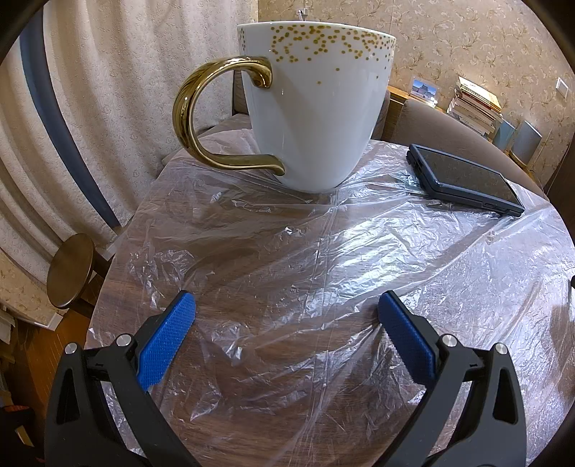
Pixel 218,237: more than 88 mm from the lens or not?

Yes

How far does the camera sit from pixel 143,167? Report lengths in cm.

About 98.0 cm

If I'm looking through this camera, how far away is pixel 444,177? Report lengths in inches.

About 5.7 in

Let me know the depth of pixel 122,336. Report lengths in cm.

About 5.9 cm

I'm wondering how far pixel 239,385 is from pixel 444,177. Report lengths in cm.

About 20.0 cm

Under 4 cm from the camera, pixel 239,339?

No

